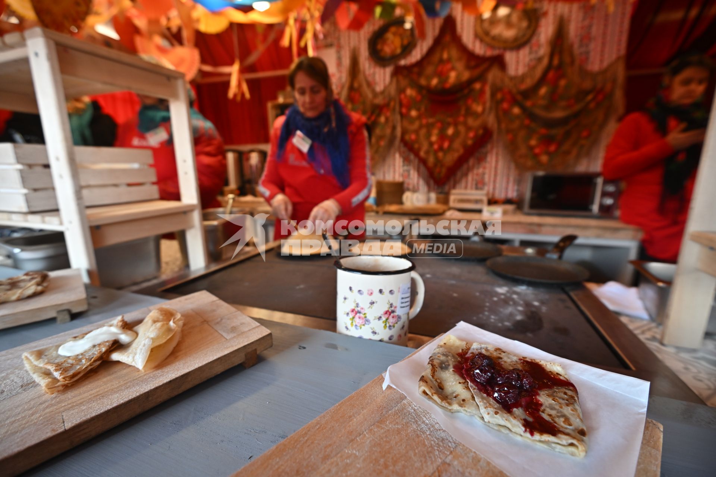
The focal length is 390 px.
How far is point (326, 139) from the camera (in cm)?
113.5
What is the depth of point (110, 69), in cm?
68.6
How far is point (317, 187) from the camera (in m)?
1.205
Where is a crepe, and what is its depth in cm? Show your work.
Pixel: (502, 415)
Edges: (428, 362), (586, 430)
Size in the image = √((586 - 428)² + (430 - 362)²) = 172 px
Physical size ≈ 16.1 cm
Depth = focal length × physical size / size in the image = 390 × 16.1 / 172 = 36.5 cm
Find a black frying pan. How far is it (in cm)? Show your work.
Pixel: (540, 267)
Edges: (487, 267), (585, 268)
Size in the image = √((585 - 487)² + (268 - 267)²) = 98 px
Physical size ≈ 20.0 cm
Depth = focal length × physical size / size in the image = 390 × 20.0 / 98 = 79.6 cm
